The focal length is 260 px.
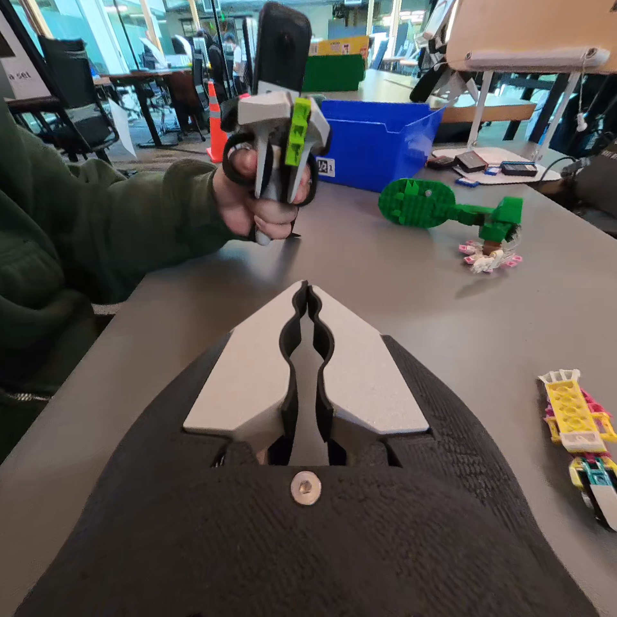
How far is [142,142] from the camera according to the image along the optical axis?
12.709ft

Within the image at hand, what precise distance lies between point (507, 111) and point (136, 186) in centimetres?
83.7

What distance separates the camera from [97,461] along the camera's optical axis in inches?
6.50

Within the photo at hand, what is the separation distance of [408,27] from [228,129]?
7.087 meters

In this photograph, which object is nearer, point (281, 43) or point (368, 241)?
point (281, 43)

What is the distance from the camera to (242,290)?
0.924 ft

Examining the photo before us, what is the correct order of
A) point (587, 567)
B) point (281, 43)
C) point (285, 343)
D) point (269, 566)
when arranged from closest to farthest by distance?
point (269, 566)
point (285, 343)
point (587, 567)
point (281, 43)

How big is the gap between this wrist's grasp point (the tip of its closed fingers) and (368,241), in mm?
221

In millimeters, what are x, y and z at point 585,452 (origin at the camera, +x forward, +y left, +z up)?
(145, -155, -81)

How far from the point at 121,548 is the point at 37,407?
237 mm

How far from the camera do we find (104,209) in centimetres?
28.5

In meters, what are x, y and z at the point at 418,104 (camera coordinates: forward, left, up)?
(0.507, -0.216, 0.399)

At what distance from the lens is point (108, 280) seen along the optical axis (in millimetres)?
306

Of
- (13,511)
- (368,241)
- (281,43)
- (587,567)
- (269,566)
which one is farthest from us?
(368,241)

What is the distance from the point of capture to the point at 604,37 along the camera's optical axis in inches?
14.07

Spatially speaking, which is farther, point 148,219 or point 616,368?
point 148,219

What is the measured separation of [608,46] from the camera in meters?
0.356

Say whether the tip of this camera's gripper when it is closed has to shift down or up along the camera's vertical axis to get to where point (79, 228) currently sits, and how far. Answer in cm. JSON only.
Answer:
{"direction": "up", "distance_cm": 7.4}

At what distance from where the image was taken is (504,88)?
242.9 cm

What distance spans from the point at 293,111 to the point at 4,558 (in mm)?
274

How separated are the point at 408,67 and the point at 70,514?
634.7 cm

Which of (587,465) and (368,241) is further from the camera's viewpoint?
(368,241)

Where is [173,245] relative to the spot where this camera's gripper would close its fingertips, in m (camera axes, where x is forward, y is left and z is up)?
(0.144, 0.154, 0.059)

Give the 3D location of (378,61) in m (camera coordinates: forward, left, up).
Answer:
(3.300, -0.895, 3.148)

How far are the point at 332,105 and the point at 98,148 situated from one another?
8.619ft

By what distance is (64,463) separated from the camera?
16.5cm

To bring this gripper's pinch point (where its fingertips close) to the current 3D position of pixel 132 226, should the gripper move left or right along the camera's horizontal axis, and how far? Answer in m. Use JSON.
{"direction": "left", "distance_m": 0.193}
